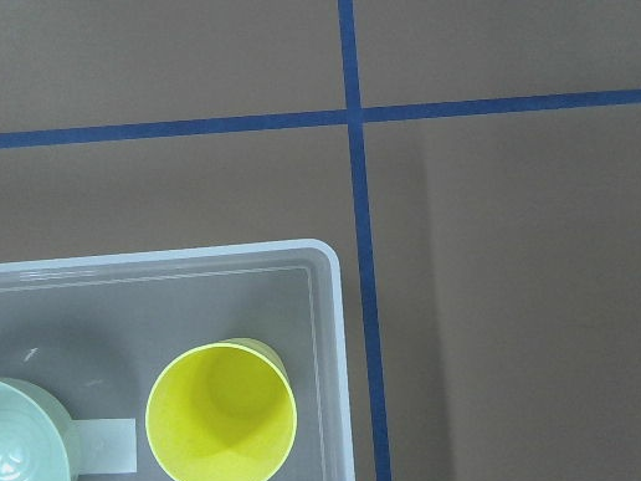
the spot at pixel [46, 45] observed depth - 37.9 centimetres
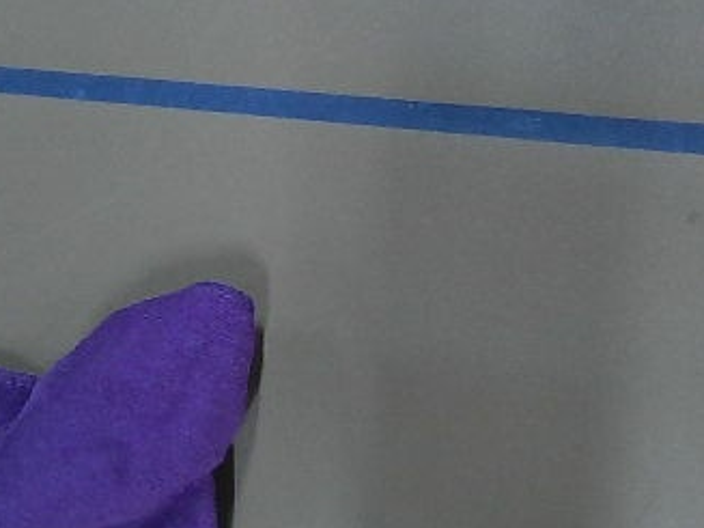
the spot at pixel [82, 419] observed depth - 31.4 centimetres
